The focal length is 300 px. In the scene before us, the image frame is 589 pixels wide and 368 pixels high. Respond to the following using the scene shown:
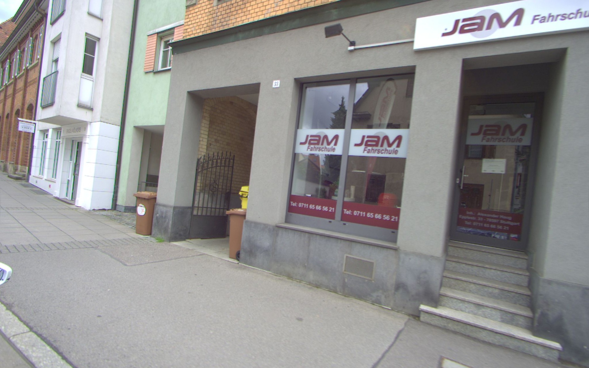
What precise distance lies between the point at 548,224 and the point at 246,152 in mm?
6827

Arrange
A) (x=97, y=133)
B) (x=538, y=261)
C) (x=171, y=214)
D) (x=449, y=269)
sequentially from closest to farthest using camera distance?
(x=538, y=261), (x=449, y=269), (x=171, y=214), (x=97, y=133)

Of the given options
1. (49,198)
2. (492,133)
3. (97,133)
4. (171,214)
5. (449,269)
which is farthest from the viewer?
(49,198)

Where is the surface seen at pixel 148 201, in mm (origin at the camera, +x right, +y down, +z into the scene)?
(-3233, 203, 6657)

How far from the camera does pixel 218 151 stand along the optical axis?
7690 millimetres

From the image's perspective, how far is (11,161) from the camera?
61.2 feet

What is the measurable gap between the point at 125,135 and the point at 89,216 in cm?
272

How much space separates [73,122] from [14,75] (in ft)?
46.8

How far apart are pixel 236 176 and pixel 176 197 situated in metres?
2.18

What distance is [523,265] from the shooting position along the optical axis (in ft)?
13.6

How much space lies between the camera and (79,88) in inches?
374

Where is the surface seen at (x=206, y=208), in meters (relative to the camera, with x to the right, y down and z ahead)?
(-2.14, 0.39, 7.26)

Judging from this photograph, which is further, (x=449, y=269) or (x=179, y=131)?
(x=179, y=131)

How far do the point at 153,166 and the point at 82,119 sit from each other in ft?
8.06

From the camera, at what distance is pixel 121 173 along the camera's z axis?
31.8 ft

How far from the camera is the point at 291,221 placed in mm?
5173

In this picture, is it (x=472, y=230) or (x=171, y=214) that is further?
(x=171, y=214)

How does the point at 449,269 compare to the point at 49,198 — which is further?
the point at 49,198

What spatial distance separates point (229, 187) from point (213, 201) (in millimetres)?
875

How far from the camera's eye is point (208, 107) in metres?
7.08

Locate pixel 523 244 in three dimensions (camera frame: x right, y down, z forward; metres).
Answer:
(3.32, 0.74, 4.41)

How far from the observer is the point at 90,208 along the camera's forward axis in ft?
30.2

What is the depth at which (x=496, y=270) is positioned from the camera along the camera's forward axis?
414cm
